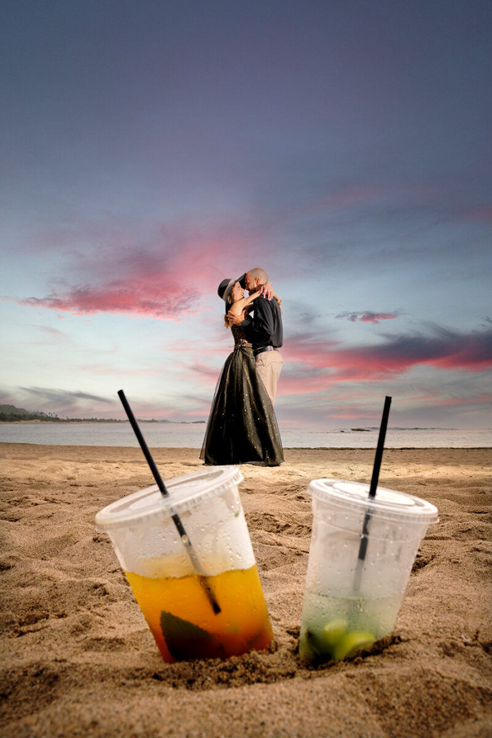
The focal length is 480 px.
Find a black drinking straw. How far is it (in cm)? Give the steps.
Location: (166, 494)
Opposite edges: (120, 390), (217, 613)
Span in the image = √((217 - 120)² + (613 - 390)²) = 243 px
Real span ≈ 16.2 cm
Distance = focal length × real span / span in the image = 480 × 16.2 / 243 = 32.0 cm
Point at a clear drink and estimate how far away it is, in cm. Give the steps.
Location: (358, 564)
Opposite edges: (328, 659), (381, 488)
Span in the image = √((381 - 328)² + (659 - 488)²) = 179 px
Real span ≈ 11.9 cm
Distance = focal length × real span / span in the image = 480 × 11.9 / 179 = 31.9 cm
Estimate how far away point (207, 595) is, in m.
0.32
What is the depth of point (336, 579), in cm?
32.1
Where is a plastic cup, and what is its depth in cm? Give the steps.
Location: (177, 571)
Opposite edges: (156, 486), (226, 657)
Span in the image = √((226 - 156)² + (657 - 486)²) = 185 px
Real span ≈ 12.4 cm
Distance = focal length × real span / span in the image = 480 × 12.4 / 185 = 32.2 cm
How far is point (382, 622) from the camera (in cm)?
32.6
